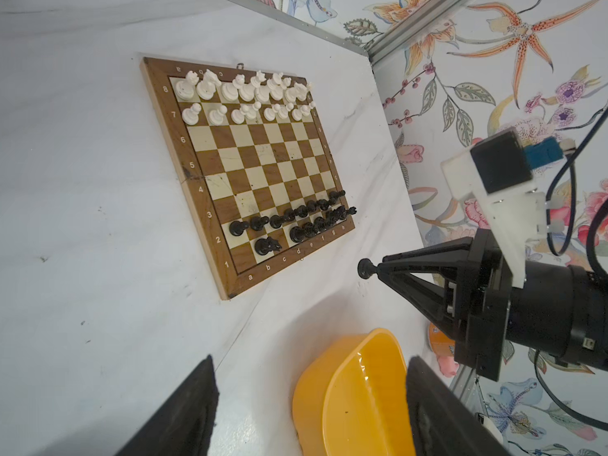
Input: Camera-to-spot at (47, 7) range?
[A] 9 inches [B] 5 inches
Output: A
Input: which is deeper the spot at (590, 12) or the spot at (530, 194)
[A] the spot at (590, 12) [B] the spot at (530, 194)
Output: A
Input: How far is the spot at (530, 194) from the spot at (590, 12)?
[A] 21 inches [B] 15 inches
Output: A
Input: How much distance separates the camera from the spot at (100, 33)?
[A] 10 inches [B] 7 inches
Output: A
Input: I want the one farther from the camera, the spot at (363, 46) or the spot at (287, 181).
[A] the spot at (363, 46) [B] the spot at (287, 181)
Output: A
